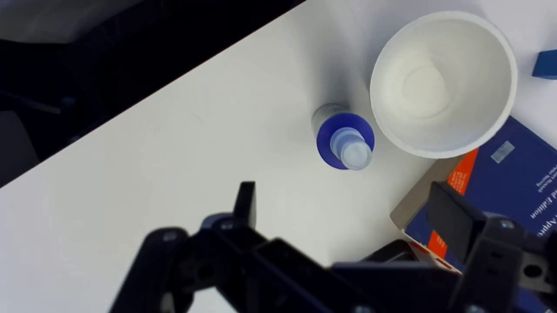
Please tell me the depth of the spot at pixel [447, 254] as seen from the camera. In centimeters, please. A rough figure will do. Spell it out.

Forty-two centimetres.

What's the distance to the spot at pixel [4, 32] from the camera position? In centimeters, please. A rough figure will do. Spell it out.

Forty-eight centimetres.

please estimate depth for the spot at pixel [60, 193]
In centimeters, please. A rough figure will do. Spell it out.

Forty-seven centimetres.

For the spot at pixel [61, 290] and the spot at pixel [488, 18], whose distance to the camera is larger?

The spot at pixel [61, 290].

How far back from the lens is the spot at pixel [110, 180]? In centimeters, please. A rough figure will do. Spell it out.

Forty-six centimetres.

If I'm looking through this camera, how far away is the spot at pixel [316, 97]? In centimeters, please. A rough figure will do. Spell it out.

Forty-two centimetres.

